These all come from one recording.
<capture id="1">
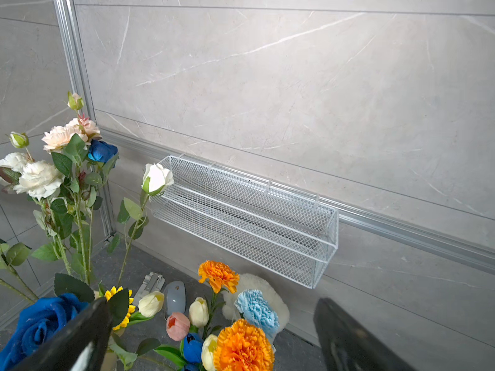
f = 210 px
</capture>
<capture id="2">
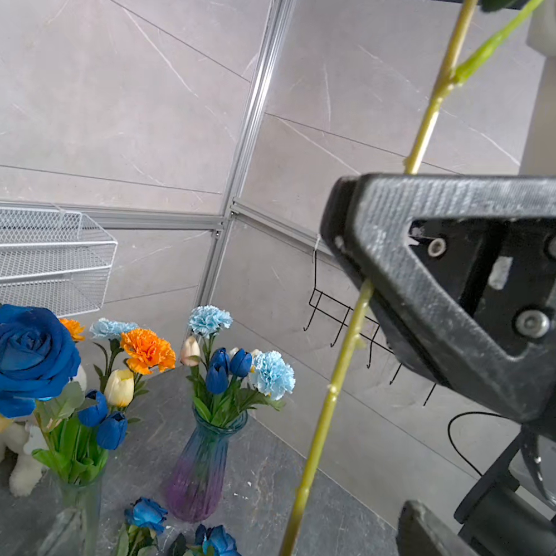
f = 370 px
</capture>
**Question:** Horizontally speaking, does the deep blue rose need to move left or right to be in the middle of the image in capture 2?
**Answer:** Right

